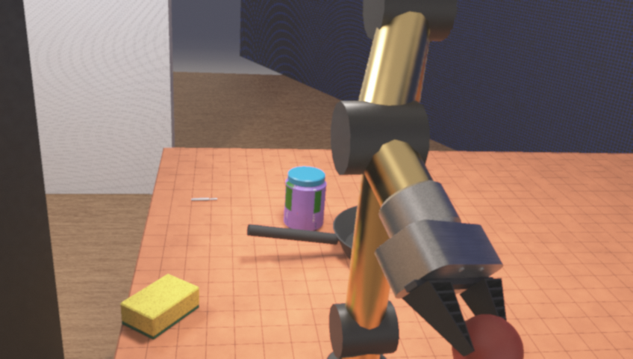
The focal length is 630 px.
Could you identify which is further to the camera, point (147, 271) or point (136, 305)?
point (147, 271)

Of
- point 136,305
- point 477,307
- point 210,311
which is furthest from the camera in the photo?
point 210,311

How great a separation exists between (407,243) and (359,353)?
360 millimetres

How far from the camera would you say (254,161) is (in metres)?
1.615

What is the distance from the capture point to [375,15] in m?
0.644

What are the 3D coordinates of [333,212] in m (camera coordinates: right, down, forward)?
(0.037, 0.071, 1.381)

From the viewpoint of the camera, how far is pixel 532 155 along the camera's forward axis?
5.894 ft

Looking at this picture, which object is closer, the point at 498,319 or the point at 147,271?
the point at 498,319

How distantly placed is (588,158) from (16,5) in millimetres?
1535

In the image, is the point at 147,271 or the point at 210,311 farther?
the point at 147,271

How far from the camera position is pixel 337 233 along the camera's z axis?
119.8 centimetres

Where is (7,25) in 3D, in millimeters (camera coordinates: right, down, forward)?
(-669, -334, 1373)

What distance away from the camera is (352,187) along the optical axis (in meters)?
1.509

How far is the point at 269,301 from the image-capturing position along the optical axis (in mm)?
1057

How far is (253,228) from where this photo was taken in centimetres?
113.8

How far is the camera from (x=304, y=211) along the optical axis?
126.3 centimetres

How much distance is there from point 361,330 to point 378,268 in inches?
3.76

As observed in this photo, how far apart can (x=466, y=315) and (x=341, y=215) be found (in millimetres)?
333

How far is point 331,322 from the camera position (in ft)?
2.816

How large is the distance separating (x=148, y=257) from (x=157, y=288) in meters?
0.169

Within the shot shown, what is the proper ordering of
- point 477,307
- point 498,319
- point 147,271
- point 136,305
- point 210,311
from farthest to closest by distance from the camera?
point 147,271 → point 210,311 → point 136,305 → point 477,307 → point 498,319

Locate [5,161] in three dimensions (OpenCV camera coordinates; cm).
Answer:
(-67.1, -3.8, 136.9)

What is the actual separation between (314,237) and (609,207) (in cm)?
76.9
